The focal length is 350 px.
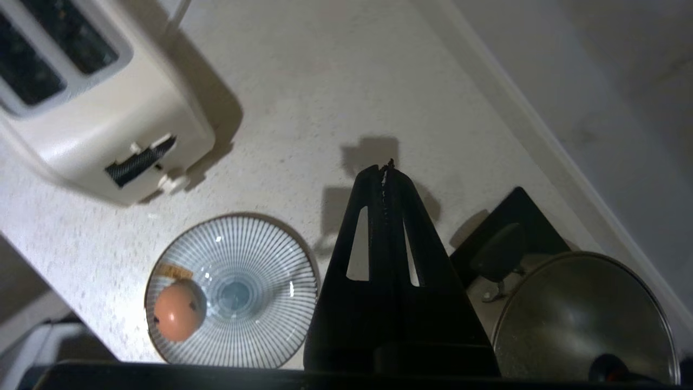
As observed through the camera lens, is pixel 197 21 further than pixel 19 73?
Yes

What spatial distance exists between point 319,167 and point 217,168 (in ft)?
0.385

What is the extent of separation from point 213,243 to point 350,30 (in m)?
0.322

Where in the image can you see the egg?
(178, 310)

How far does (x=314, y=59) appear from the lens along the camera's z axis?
0.447 meters

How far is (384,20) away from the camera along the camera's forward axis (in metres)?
0.470

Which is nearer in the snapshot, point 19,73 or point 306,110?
point 19,73

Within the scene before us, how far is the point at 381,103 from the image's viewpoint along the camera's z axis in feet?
1.456

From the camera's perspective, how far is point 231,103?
424mm

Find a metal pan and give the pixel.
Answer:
(584, 319)

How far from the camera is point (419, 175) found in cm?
43.5

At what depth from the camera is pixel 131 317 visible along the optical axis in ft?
1.158

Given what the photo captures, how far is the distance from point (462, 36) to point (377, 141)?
207 mm

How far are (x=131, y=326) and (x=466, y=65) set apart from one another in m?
0.511

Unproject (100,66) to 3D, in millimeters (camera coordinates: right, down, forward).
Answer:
(-166, -88, 233)

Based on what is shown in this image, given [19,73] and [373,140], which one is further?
[373,140]

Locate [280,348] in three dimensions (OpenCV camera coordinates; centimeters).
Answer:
(-6.9, 15.7, 36.3)

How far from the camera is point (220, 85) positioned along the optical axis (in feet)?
1.406

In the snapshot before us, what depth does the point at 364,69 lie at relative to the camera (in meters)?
0.450
